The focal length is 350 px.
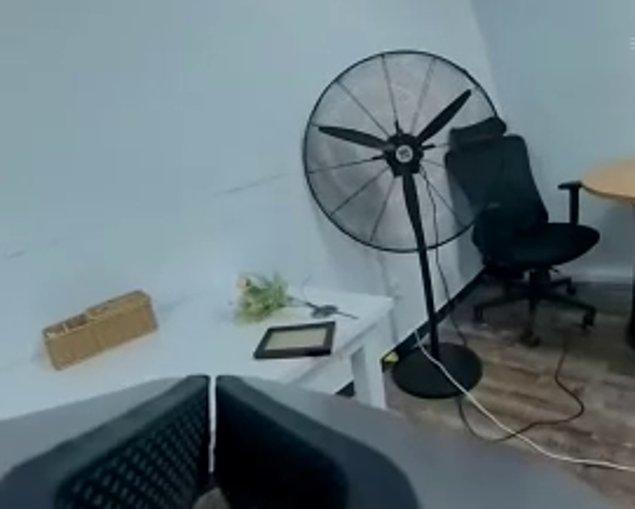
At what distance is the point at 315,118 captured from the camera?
1.31 metres

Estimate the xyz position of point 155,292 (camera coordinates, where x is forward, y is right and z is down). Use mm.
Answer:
(1015, -487, 128)

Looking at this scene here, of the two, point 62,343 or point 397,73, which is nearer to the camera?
point 62,343

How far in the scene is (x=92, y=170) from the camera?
0.85m

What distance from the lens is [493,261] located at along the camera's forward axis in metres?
1.80

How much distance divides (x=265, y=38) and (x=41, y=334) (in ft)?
4.25

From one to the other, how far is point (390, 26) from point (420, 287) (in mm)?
1406

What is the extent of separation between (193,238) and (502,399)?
137.1 cm

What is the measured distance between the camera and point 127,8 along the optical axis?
0.84m

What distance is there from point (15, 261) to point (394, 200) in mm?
1331

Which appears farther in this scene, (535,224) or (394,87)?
(535,224)

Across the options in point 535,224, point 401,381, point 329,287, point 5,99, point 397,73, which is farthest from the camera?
point 535,224

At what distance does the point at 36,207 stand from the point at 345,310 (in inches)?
33.36

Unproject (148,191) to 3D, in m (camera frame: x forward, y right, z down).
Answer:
(0.968, -0.503, -0.183)

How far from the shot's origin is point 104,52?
81.8cm

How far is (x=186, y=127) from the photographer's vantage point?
1028 millimetres

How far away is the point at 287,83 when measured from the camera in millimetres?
1287

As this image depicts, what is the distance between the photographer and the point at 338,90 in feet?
4.20

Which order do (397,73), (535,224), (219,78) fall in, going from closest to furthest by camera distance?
(219,78)
(397,73)
(535,224)

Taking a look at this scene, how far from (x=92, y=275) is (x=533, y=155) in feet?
7.79

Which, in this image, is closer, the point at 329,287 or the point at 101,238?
the point at 101,238

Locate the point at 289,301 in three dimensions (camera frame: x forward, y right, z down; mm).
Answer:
(894, -68, 117)

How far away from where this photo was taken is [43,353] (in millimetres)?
799
